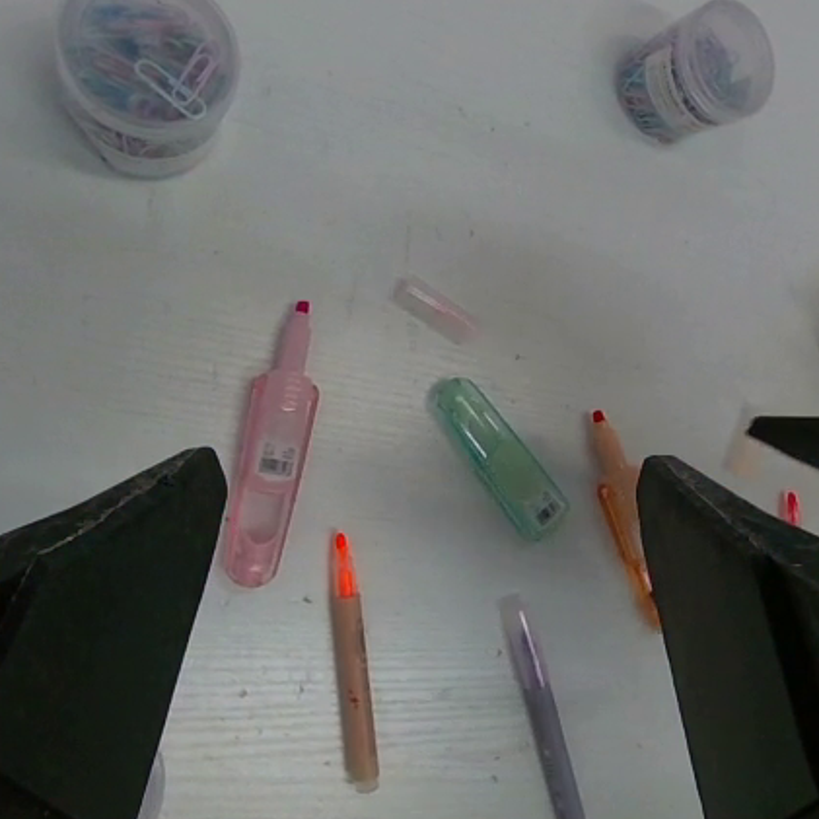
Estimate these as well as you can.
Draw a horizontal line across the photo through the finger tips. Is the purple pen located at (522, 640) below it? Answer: Yes
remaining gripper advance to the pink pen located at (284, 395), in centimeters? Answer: 11.0 centimeters
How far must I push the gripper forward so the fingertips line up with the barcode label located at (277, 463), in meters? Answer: 0.086 meters
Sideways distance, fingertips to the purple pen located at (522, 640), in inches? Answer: Right 1.4 inches
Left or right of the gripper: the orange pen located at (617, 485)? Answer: Right
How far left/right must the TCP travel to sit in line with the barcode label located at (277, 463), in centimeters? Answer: Left 6.6 centimeters
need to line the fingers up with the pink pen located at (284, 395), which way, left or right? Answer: Left
